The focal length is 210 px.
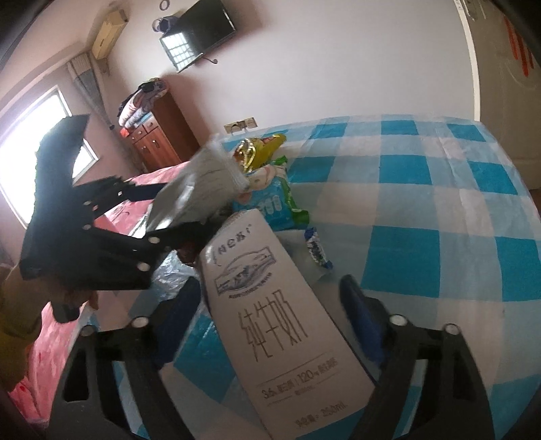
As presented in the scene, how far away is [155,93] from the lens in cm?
143.4

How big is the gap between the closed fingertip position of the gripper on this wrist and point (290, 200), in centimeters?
7.7

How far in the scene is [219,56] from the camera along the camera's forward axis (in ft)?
3.771

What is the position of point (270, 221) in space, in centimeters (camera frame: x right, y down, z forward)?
(-0.2, -0.2, 16.9)

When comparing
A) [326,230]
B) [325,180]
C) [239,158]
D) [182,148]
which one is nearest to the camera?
[326,230]

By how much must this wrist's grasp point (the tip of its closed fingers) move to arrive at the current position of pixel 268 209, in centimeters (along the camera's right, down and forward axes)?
(-0.5, -4.9, 4.3)

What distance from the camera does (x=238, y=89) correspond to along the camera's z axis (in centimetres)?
135.4

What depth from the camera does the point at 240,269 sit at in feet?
0.356

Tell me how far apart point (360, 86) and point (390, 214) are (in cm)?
122.8

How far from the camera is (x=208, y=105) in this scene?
5.169 ft

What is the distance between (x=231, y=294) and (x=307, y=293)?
0.038 meters

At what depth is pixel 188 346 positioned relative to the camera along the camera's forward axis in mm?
139

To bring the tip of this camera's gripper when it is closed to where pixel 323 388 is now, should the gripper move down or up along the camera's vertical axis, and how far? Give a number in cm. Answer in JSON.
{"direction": "down", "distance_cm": 3.0}

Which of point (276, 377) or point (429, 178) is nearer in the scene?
point (276, 377)

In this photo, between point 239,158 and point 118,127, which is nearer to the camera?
point 239,158

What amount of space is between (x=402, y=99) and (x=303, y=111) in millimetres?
685

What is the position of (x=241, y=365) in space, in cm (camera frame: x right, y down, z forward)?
(-1.4, 6.4, 7.9)

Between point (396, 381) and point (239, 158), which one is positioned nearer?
point (396, 381)

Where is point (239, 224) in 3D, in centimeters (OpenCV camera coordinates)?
(-2.1, 0.0, 12.8)

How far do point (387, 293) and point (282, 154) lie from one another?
24.3 cm

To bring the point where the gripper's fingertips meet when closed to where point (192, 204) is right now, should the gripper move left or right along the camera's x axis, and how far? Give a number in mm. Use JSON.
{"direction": "left", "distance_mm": 58}

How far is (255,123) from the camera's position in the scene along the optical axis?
5.075 feet

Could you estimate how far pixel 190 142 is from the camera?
6.407ft

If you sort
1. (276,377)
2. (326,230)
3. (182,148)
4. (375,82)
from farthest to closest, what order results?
(182,148) → (375,82) → (326,230) → (276,377)

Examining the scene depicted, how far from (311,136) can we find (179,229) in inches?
9.99

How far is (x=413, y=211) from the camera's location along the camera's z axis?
145mm

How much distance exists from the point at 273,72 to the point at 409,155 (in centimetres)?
134.4
